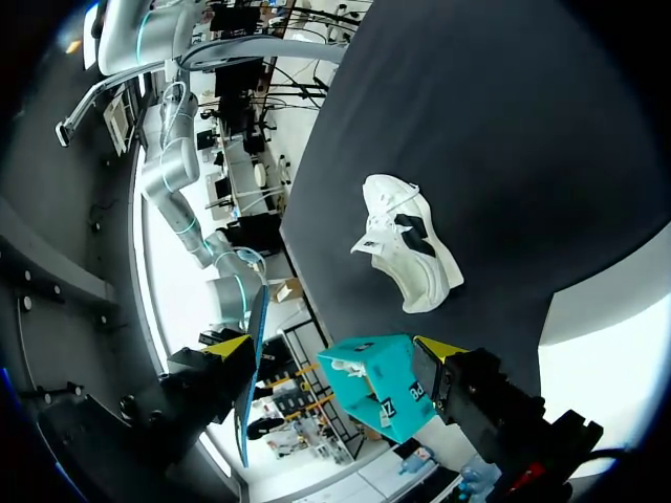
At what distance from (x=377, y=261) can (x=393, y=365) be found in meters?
0.291

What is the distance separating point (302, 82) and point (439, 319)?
2.562 metres

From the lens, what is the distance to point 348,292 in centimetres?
75.7

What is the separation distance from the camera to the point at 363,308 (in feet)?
2.308

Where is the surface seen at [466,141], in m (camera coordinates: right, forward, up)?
(0.210, 0.271, 0.183)

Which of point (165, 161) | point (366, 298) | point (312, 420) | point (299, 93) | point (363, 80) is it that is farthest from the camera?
point (312, 420)

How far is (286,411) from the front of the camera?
234.5 cm

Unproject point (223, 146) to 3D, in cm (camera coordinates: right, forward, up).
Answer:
(-191.3, 317.2, 193.3)

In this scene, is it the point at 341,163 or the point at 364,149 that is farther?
the point at 341,163

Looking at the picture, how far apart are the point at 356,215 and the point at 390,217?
0.676 feet

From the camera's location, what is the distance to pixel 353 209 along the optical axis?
1.942 ft

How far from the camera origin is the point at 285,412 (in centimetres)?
232.7

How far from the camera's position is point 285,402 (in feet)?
7.886

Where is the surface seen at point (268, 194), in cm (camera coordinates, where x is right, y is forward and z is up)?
(-105.1, 340.0, 101.8)

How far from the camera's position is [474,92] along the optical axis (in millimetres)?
216

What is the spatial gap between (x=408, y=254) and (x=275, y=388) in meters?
2.904

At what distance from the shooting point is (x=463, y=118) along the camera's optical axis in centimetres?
25.5

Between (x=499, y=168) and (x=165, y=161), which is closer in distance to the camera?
(x=499, y=168)

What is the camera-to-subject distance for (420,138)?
13.48 inches

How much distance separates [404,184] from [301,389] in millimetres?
2954

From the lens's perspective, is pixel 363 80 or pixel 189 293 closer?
pixel 363 80

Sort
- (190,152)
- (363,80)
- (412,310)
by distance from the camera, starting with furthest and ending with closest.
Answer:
(190,152) > (363,80) > (412,310)

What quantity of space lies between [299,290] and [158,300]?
2.326 m
